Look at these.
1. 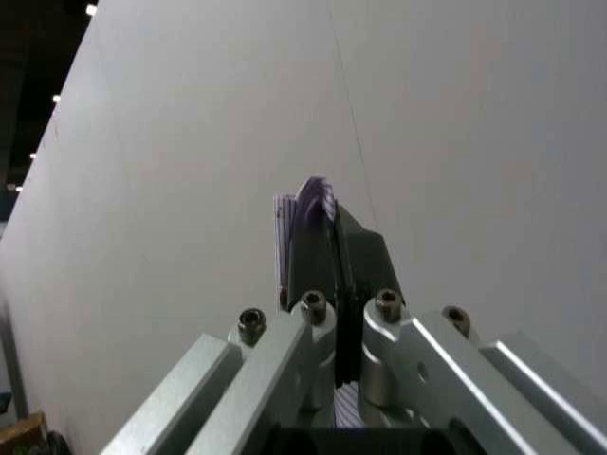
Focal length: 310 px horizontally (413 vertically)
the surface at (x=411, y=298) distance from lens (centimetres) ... 58.7
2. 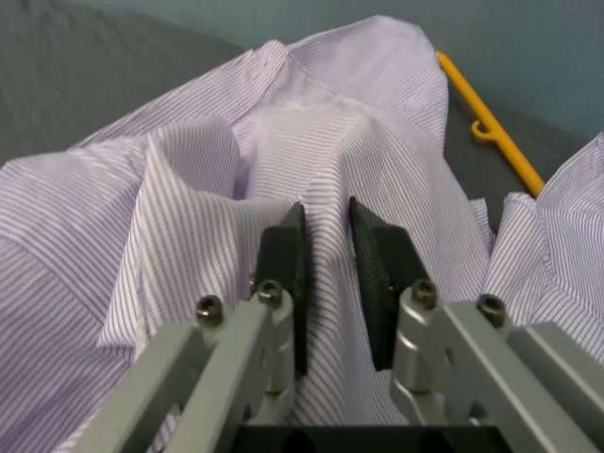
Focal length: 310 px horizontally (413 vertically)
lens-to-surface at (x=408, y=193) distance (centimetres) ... 18.7
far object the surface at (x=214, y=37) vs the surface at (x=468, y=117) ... surface at (x=214, y=37)
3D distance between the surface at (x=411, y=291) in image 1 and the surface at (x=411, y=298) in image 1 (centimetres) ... 1.0
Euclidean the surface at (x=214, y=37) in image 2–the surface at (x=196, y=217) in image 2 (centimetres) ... 39.1
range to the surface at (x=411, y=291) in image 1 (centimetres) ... 59.0
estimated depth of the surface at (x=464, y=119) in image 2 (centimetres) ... 34.8
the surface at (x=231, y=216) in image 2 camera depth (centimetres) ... 14.6
